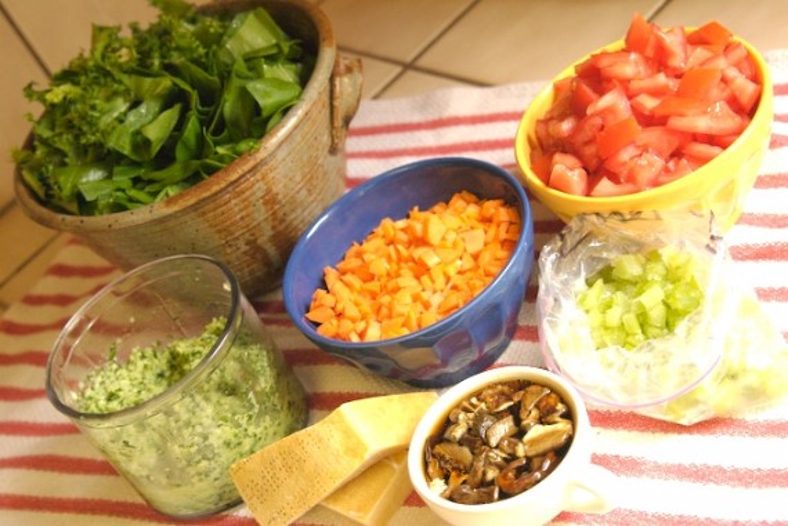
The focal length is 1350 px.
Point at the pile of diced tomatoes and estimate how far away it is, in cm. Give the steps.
Location: (647, 111)
Edge pixels: (534, 169), (749, 55)
Apparent span = sqrt((749 - 534)**2 + (169 - 55)**2) = 243 px
Physical span ~ 12.7 cm
Depth = focal length * physical span / apparent span = 1350 * 12.7 / 243 = 70.6 cm
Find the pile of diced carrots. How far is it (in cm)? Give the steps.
Location: (416, 268)
Edge pixels: (317, 323), (516, 213)
Apparent span = sqrt((516 - 317)**2 + (323 - 213)**2) = 227 px
Physical span ~ 12.4 cm
Depth = focal length * physical span / apparent span = 1350 * 12.4 / 227 = 73.7 cm
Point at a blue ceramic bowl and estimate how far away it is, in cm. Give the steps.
Location: (448, 334)
Edge pixels: (332, 205), (506, 345)
Apparent span = sqrt((506 - 332)**2 + (345 - 205)**2) = 223 px
Physical span ~ 12.1 cm
Depth = focal length * physical span / apparent span = 1350 * 12.1 / 223 = 73.3 cm
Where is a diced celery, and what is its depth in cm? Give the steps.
Location: (640, 297)
Edge pixels: (589, 320), (696, 269)
Apparent span = sqrt((696 - 589)**2 + (320 - 269)**2) = 119 px
Physical span ~ 5.9 cm
Depth = focal length * physical span / apparent span = 1350 * 5.9 / 119 = 66.9 cm
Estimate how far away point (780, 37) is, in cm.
82.8
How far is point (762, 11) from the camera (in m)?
0.851
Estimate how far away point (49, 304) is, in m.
0.914
